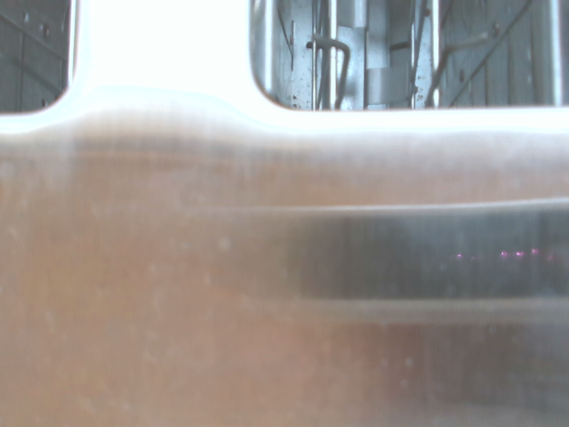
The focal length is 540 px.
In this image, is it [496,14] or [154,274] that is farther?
[496,14]

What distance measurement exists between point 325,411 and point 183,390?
14mm

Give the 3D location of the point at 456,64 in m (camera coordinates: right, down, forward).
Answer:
(0.049, -0.041, 0.156)

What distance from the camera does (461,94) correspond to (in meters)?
0.154

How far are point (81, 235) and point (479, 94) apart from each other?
0.111m

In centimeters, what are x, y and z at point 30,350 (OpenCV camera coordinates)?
(-2.6, 1.4, 5.5)

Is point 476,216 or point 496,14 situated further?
point 496,14

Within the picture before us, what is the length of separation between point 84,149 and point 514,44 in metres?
0.087

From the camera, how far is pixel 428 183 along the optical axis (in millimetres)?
53

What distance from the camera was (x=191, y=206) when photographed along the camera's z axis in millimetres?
55

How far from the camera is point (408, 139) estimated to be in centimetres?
5.4

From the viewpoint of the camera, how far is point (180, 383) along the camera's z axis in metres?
0.054

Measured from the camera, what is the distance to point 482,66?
0.424 feet

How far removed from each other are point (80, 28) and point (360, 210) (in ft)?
0.114

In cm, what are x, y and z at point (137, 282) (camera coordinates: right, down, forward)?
(-1.5, 0.7, 5.5)

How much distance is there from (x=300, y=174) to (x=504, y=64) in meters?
0.079

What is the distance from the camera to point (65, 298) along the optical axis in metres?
0.055

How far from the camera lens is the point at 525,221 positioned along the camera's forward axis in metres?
0.052

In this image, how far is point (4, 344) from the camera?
0.056 meters

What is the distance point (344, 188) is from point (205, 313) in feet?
0.061

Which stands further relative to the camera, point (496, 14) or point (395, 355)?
point (496, 14)
